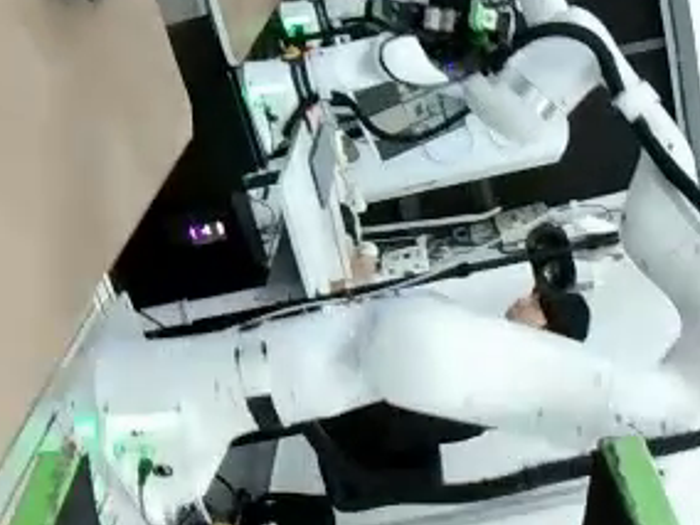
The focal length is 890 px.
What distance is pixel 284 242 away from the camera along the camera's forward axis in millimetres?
2269

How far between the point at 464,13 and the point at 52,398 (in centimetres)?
55.6

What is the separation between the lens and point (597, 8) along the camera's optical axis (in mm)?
4558

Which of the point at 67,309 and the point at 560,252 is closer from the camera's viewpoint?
the point at 67,309

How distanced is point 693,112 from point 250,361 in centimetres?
433.2

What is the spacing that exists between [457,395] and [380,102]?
1.31 meters

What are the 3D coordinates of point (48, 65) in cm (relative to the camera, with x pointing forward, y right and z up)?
(62.9, -22.6, 14.5)

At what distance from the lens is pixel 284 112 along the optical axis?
1.95 meters

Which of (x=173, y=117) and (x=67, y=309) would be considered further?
(x=173, y=117)

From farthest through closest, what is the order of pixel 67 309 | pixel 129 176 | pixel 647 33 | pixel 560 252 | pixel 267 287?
pixel 647 33, pixel 267 287, pixel 560 252, pixel 129 176, pixel 67 309

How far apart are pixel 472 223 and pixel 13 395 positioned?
465.2 cm

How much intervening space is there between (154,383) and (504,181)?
14.412ft

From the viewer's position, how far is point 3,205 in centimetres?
52.6

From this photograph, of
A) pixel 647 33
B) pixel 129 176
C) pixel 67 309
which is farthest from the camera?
pixel 647 33

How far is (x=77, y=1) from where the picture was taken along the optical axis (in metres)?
0.71

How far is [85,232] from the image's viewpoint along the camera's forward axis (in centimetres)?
63.8

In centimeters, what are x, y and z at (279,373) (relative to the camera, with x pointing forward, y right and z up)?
(87.9, -6.9, -11.0)

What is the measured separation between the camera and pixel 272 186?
2.13 m

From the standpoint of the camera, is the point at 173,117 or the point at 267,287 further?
the point at 267,287

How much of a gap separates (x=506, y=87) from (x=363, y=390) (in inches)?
14.69

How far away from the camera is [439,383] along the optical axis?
81.5 cm

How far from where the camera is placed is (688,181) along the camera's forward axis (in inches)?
35.46

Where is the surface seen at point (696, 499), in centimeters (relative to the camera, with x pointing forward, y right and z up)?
(307.1, 127.9, -88.9)
